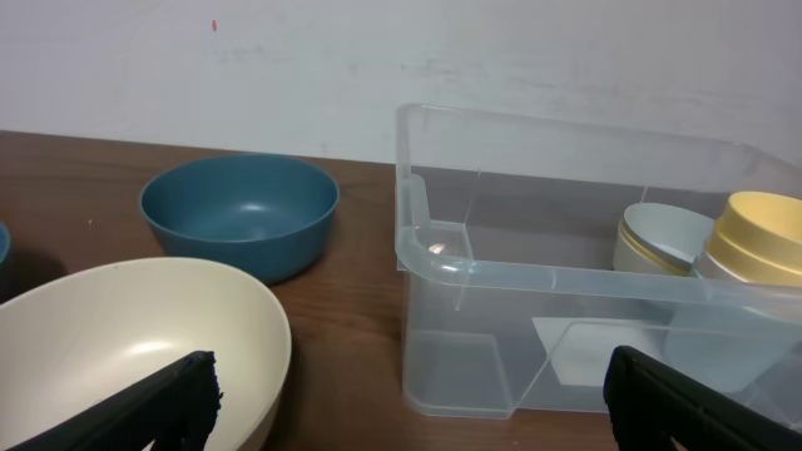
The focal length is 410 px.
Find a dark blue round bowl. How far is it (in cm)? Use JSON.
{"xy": [238, 208], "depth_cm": 43.6}
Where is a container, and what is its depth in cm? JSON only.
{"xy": [519, 187], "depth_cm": 45.7}
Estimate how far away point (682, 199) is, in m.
0.469
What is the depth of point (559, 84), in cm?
56.8
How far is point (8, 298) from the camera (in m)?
0.288
